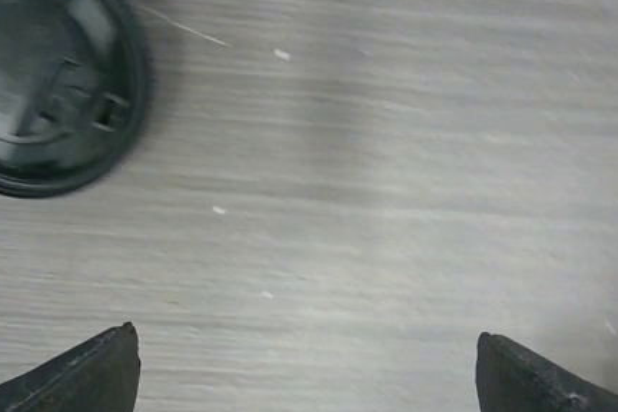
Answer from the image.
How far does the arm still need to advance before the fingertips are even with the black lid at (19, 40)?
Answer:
14.0 cm
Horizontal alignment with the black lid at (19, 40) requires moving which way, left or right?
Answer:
Left
